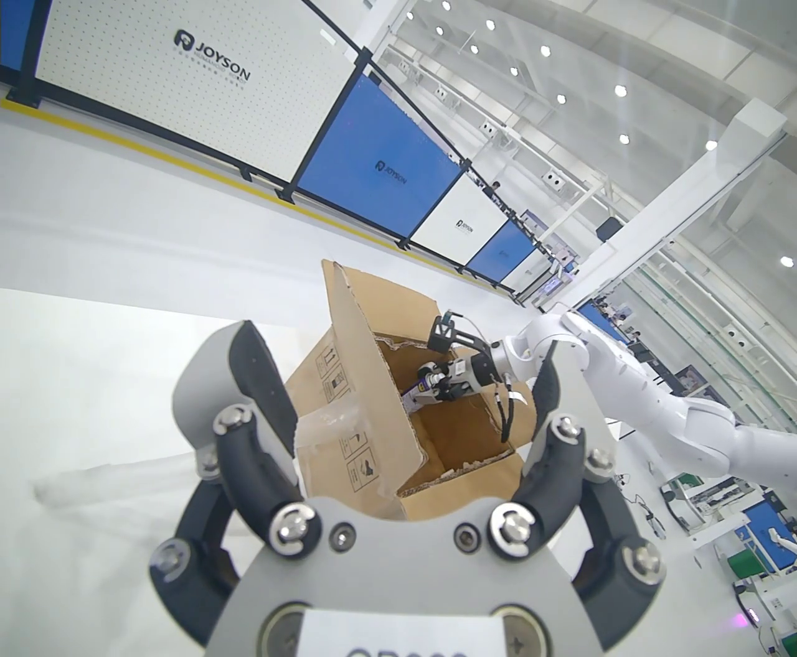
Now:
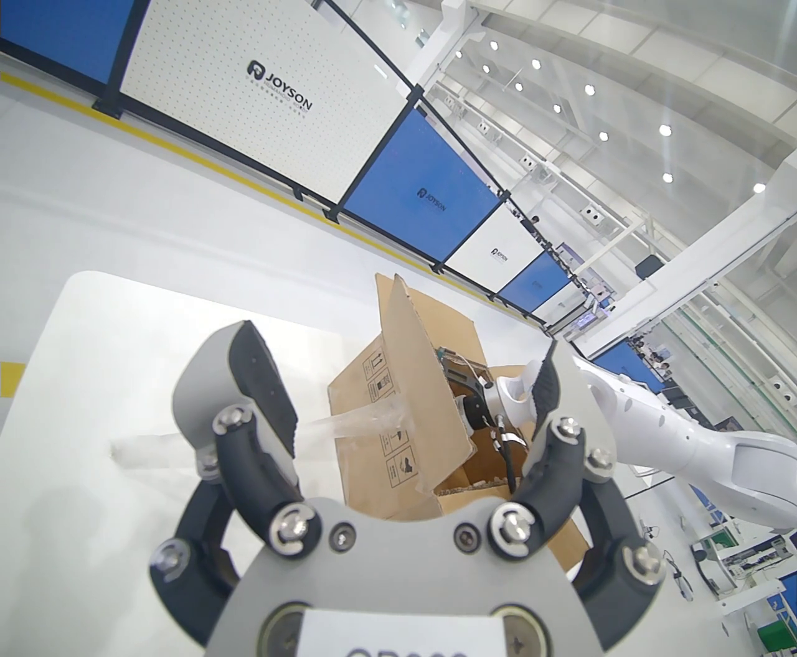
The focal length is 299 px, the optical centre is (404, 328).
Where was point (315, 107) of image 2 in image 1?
[254, 77]
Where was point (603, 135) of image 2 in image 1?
[560, 98]
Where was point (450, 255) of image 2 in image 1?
[415, 230]
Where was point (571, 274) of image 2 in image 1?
[536, 240]
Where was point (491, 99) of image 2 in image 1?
[447, 63]
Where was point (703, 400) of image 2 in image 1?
[664, 352]
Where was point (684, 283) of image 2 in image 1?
[642, 243]
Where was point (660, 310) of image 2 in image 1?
[621, 270]
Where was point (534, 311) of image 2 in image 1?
[503, 280]
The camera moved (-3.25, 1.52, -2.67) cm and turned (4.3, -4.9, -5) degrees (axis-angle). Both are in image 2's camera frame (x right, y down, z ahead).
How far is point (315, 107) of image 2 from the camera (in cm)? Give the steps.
In image 1: (254, 77)
Lens distortion: too large to triangulate
Estimated depth ≈ 188.4 cm
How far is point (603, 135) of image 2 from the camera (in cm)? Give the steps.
In image 1: (560, 98)
Lens distortion: too large to triangulate
Estimated depth ≈ 563.5 cm
